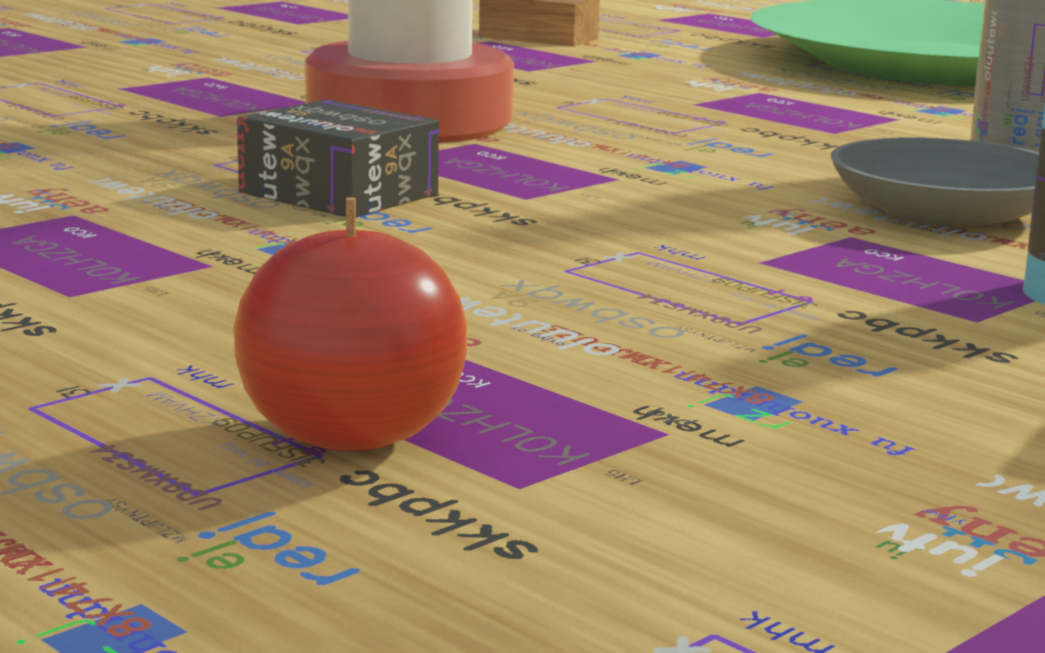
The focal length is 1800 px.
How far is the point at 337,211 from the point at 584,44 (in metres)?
0.46

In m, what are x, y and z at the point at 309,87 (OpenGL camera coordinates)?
(-0.103, 0.116, -0.874)

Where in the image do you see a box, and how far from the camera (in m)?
[338, 157], 0.715 m

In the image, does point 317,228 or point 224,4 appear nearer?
point 317,228

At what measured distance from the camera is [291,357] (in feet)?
1.50

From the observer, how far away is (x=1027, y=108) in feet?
2.60

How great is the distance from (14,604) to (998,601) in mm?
220

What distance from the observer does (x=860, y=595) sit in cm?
41.2

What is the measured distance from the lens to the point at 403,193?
0.74 meters

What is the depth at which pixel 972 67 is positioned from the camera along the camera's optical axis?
1.01m

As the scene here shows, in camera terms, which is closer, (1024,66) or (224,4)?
(1024,66)

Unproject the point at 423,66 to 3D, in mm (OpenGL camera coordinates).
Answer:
(-47, 123, -855)

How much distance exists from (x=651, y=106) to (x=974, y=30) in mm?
326

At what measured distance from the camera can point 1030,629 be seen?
39.8 cm

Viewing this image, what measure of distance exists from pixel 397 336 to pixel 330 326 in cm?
1.7

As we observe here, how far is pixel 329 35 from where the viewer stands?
115.6 cm

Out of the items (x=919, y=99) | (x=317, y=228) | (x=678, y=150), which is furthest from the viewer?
(x=919, y=99)

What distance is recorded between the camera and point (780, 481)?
474 millimetres
